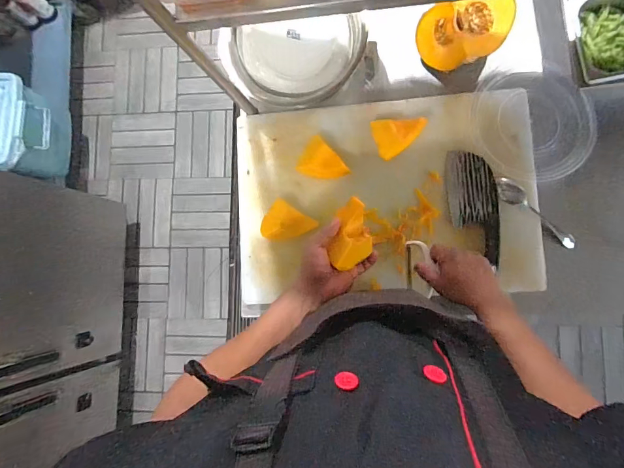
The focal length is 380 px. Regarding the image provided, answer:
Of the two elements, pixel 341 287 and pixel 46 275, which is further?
pixel 46 275

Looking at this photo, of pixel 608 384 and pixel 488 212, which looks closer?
pixel 488 212

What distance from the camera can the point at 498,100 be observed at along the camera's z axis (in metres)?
0.698

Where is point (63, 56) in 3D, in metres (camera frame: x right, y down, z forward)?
(-1.096, -0.793, 1.812)

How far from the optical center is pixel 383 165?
78.8cm

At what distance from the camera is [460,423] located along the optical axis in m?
0.255

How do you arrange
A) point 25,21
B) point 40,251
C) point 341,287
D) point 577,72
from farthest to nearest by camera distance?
point 25,21 → point 40,251 → point 577,72 → point 341,287

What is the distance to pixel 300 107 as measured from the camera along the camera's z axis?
0.804 m

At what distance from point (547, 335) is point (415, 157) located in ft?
3.713

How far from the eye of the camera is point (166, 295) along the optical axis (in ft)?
5.676

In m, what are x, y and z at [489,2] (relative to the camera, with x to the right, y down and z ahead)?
(0.318, -0.414, 0.643)

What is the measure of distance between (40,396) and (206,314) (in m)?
0.575

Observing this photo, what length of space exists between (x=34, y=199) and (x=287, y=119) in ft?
2.910

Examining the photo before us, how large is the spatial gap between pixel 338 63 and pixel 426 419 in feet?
2.184

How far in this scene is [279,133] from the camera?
802 mm

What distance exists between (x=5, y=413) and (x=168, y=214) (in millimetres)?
855

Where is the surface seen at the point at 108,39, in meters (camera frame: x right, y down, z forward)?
(-0.987, -0.958, 1.973)

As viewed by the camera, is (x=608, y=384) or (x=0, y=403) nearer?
(x=0, y=403)

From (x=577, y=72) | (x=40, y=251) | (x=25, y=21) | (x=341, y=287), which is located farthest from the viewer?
(x=25, y=21)

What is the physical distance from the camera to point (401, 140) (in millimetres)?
716

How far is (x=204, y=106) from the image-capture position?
5.595 feet

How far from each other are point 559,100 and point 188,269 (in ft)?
4.826

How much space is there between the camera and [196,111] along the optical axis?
1731 mm
